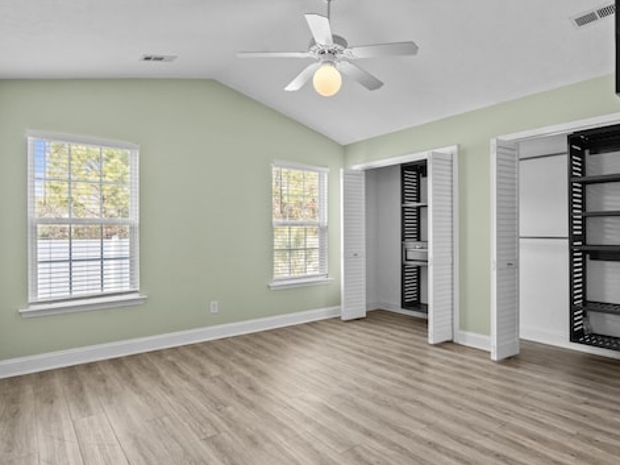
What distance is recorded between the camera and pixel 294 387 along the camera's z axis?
133 inches

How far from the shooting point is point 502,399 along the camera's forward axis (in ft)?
10.1

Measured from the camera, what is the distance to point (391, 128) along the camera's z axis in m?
5.29

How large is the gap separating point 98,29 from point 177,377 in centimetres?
272

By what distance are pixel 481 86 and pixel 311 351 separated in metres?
3.04

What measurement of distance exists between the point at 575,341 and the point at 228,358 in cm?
323

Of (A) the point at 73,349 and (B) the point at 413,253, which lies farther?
(B) the point at 413,253

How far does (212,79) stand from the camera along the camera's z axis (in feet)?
16.0

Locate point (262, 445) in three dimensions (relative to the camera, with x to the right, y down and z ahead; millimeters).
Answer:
(-273, 1233, 2496)

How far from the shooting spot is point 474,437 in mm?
2527

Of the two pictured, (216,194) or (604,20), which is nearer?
(604,20)

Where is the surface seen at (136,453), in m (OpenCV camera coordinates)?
(-0.97, 1.24, 2.43)

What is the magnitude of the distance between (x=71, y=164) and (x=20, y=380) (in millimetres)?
1919

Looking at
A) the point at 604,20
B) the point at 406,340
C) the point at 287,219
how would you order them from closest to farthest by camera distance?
1. the point at 604,20
2. the point at 406,340
3. the point at 287,219

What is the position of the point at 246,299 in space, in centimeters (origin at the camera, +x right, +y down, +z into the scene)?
(-75, 80, 513)

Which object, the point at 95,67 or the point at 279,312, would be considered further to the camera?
the point at 279,312

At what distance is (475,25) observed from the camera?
10.4 ft

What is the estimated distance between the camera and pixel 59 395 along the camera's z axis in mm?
3285

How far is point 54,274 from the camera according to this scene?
13.0ft

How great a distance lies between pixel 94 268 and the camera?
4.18m

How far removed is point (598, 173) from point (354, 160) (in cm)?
288

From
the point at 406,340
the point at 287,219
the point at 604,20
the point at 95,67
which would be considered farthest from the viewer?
the point at 287,219

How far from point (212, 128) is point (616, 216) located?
420 centimetres
